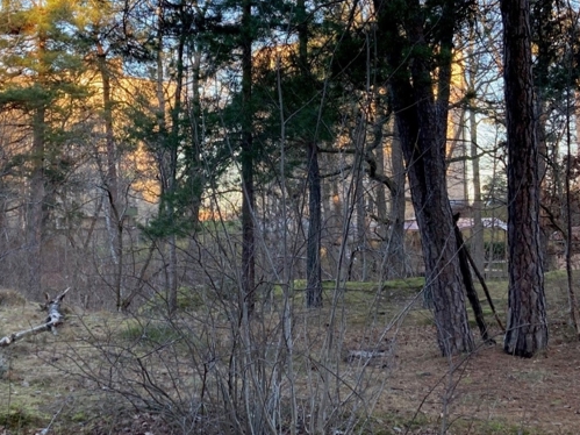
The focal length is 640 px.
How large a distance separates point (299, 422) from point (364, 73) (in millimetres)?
3131

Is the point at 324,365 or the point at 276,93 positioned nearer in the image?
the point at 324,365

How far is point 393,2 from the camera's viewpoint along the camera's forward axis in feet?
17.8

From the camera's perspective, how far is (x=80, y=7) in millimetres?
14710

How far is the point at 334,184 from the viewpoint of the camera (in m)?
11.5

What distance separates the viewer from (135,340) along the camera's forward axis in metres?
3.85

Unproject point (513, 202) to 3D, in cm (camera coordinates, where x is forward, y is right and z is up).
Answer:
(592, 192, 13)

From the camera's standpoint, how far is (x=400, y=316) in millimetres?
3021

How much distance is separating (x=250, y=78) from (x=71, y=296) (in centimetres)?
929

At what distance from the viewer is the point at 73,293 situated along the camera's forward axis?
14.0 m

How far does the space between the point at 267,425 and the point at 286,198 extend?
113 centimetres

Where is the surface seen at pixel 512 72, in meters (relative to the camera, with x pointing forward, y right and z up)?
(5.82, 1.88, 1.25)

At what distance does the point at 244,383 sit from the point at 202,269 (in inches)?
23.3

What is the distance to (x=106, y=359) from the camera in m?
3.64

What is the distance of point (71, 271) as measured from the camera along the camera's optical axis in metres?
15.6

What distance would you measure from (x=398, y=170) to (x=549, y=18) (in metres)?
7.55

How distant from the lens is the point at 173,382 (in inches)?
131

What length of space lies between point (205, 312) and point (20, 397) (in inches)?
78.5

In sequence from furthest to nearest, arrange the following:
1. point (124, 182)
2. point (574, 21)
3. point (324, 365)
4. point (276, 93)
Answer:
point (124, 182), point (574, 21), point (276, 93), point (324, 365)

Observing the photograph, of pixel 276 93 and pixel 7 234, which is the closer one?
pixel 276 93

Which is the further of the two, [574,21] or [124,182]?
[124,182]

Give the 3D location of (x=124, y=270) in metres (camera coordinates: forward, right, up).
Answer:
(12.44, -3.31, -1.06)

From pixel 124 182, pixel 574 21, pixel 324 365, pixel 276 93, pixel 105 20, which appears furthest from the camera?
pixel 124 182
